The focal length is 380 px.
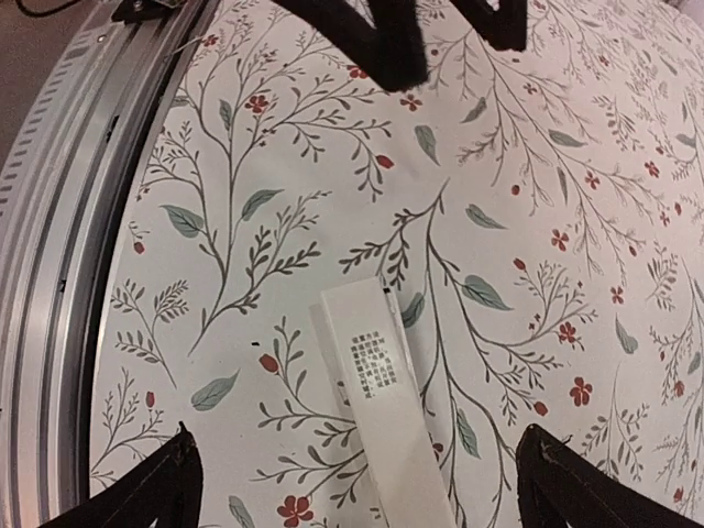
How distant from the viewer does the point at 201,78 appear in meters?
0.240

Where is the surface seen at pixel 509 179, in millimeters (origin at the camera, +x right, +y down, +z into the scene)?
(99, -52, 220)

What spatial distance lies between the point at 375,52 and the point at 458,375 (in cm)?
15.5

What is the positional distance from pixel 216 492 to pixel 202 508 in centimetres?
1.3

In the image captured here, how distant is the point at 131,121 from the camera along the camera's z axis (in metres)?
0.227

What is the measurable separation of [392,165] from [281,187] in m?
0.067

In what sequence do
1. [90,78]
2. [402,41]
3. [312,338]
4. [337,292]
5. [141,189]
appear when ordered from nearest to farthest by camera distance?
1. [402,41]
2. [337,292]
3. [312,338]
4. [141,189]
5. [90,78]

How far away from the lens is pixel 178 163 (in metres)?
0.215

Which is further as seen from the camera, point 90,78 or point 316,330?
point 90,78

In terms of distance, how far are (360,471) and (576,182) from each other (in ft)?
0.741

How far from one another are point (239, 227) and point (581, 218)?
21.4cm

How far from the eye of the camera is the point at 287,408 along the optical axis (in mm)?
173

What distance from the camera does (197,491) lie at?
87 mm

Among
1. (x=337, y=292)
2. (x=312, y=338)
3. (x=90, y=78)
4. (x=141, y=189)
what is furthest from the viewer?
(x=90, y=78)

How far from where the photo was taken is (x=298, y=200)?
0.209m

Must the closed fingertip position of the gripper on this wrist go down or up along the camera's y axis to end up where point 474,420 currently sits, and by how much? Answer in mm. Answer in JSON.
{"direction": "down", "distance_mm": 29}

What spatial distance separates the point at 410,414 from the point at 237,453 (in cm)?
8.9

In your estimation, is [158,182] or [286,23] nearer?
[158,182]

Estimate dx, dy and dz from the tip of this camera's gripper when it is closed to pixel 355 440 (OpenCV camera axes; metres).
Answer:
(0.000, 0.035, 0.077)

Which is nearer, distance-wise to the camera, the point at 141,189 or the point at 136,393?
the point at 136,393

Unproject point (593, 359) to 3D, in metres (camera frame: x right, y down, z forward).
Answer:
(0.141, 0.058, 0.186)

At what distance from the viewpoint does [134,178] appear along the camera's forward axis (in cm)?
21.2

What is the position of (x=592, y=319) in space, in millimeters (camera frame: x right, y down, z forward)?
(144, 35, 193)

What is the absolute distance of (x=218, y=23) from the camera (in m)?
0.262

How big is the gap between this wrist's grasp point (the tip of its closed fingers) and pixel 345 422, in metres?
0.084

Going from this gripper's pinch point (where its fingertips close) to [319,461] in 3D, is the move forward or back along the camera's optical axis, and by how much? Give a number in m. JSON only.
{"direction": "forward", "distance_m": 0.072}

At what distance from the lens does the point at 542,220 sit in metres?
0.213
